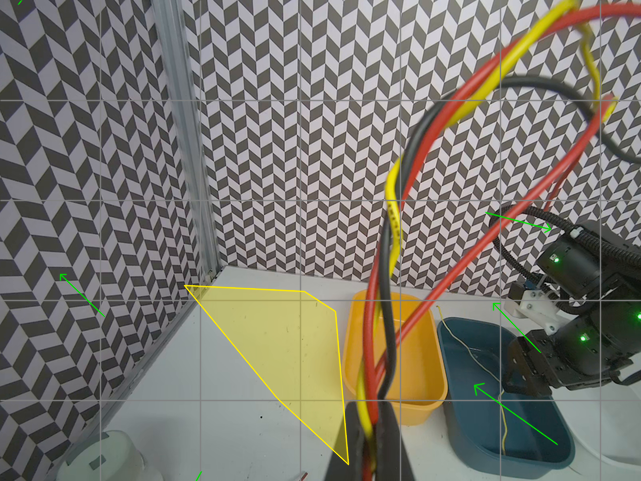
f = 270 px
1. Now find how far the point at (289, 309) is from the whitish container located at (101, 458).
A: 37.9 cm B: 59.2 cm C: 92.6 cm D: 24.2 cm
A: 37.9 cm
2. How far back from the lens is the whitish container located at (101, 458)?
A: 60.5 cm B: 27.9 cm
B: 27.9 cm
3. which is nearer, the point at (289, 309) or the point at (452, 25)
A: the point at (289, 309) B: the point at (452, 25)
B: the point at (452, 25)
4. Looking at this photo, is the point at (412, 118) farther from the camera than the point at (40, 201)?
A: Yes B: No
A: Yes
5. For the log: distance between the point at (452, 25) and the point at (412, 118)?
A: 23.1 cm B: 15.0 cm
B: 15.0 cm
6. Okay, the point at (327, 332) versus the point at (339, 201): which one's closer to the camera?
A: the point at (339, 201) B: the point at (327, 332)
B: the point at (327, 332)
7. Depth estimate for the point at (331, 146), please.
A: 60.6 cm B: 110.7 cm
A: 60.6 cm
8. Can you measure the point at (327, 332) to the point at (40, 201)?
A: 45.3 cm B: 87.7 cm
A: 45.3 cm
